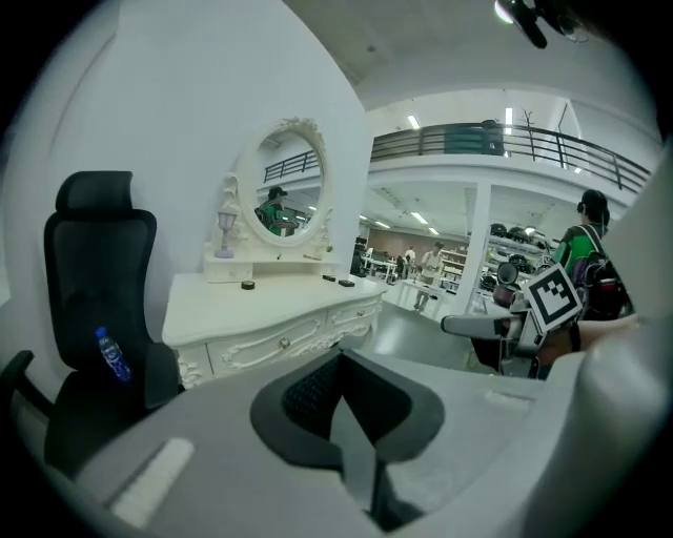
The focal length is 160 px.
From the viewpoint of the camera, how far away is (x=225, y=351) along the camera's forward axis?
0.299m

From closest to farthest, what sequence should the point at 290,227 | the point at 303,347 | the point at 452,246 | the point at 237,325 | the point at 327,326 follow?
the point at 237,325
the point at 303,347
the point at 327,326
the point at 290,227
the point at 452,246

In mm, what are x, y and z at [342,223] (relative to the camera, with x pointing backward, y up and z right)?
(-1103, 333, 34)

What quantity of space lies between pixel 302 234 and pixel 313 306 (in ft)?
1.584

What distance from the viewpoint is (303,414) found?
6.3cm

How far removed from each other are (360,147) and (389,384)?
1.426m

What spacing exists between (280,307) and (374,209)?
445.4 centimetres

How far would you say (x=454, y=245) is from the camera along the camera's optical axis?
420.3 centimetres

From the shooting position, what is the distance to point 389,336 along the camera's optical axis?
1877mm

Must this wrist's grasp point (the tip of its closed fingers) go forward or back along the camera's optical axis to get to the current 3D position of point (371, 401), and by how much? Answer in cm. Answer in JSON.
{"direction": "back", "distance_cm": 3.8}

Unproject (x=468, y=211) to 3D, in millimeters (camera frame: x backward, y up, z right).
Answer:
(-3193, 1466, 3293)

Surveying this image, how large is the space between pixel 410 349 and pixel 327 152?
203.4 centimetres

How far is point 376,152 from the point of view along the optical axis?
3214mm

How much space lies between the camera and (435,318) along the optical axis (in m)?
2.596

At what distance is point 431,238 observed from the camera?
4392 millimetres

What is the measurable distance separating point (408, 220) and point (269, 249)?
463.0cm

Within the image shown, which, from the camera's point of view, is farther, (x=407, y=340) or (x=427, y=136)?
(x=427, y=136)

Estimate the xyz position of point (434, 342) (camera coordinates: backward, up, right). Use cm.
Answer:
(-183.6, -97.6, 131.1)

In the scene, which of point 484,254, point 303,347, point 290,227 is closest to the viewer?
point 303,347

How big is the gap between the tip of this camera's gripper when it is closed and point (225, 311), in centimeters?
38.6

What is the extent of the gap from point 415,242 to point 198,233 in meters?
5.172

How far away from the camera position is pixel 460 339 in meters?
1.906

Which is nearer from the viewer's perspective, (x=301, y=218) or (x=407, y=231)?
(x=301, y=218)

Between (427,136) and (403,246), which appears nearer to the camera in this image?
(427,136)

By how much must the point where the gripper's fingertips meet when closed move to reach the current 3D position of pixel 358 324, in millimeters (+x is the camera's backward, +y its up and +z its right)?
(-652, -218, 94)

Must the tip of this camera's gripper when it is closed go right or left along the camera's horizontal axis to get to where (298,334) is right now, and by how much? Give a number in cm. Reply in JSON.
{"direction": "left", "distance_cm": 13.5}

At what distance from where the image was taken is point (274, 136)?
600 millimetres
